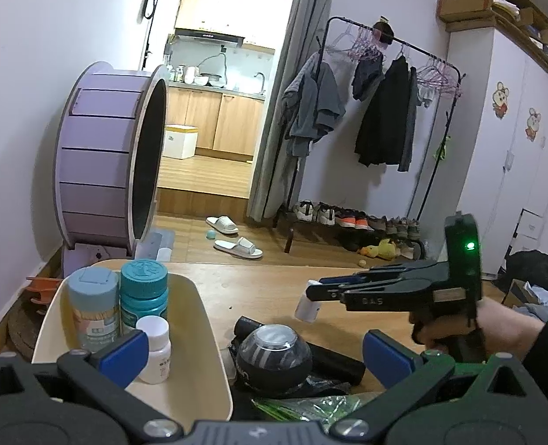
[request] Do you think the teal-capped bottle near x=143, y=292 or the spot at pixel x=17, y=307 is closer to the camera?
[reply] the teal-capped bottle near x=143, y=292
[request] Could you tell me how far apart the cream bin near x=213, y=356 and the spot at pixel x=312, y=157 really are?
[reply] roughly 198.8 cm
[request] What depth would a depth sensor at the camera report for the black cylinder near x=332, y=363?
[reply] roughly 31.5 cm
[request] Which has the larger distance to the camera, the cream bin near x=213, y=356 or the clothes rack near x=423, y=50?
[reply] the clothes rack
